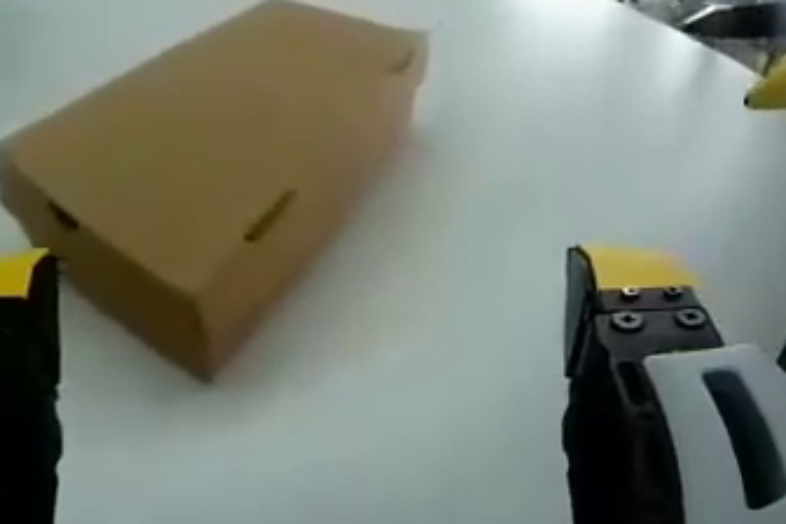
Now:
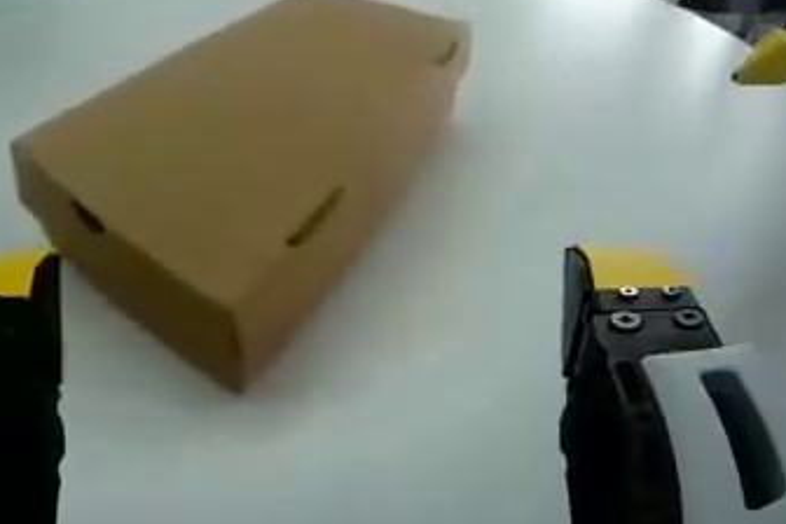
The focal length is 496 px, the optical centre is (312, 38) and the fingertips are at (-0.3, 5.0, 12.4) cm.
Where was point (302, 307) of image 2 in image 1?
[265, 301]
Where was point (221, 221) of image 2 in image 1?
[184, 218]
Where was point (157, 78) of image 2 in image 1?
[128, 86]
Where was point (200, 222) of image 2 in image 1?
[166, 220]
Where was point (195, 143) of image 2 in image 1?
[162, 148]
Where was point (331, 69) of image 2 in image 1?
[290, 78]
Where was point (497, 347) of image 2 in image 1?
[462, 343]
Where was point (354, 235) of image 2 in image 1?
[314, 234]
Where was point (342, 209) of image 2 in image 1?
[296, 208]
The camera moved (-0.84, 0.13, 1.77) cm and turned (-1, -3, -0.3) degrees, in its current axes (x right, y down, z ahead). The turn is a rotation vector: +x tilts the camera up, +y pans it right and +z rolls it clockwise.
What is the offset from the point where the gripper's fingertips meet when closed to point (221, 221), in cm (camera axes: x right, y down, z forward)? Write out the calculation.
Match in image 1: (184, 218)
Lens distortion: too large to triangulate
Estimated depth ≈ 19.2 cm
Right of the camera ≈ -3.8 cm
Down from the camera ≈ 7.5 cm
From the fingertips = (right, down, depth) - fingertips = (-3.8, 7.5, 19.2) - (-0.3, 5.0, 12.4) = (-3.5, 2.5, 6.8) cm
Would the fingertips close on that exact spot? no
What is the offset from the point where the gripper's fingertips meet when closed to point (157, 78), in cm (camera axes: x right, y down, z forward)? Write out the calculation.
Match in image 1: (128, 86)
Lens distortion: small
With the camera's turn undone = (128, 86) rotated by (1, 3, 0.3) degrees = (157, 76)
Parallax in y = 76 - 78 = -2 px, too small to triangulate
Estimated depth ≈ 29.0 cm
Right of the camera ≈ -9.4 cm
Down from the camera ≈ 2.4 cm
From the fingertips = (right, down, depth) - fingertips = (-9.4, 2.4, 29.0) - (-0.3, 5.0, 12.4) = (-9.1, -2.6, 16.6) cm
Would the fingertips close on that exact spot? no
